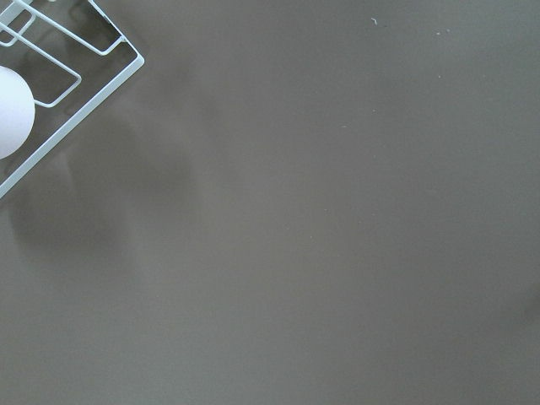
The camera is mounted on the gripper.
The z-distance from the camera to the point at column 483, row 297 is 35.9 centimetres.
The z-distance from the camera to the point at column 25, row 129 is 30.2 centimetres.
The z-distance from the camera to the point at column 132, row 16 is 38.8 centimetres.
The z-distance from the camera to the point at column 88, row 62 is 38.6 centimetres.
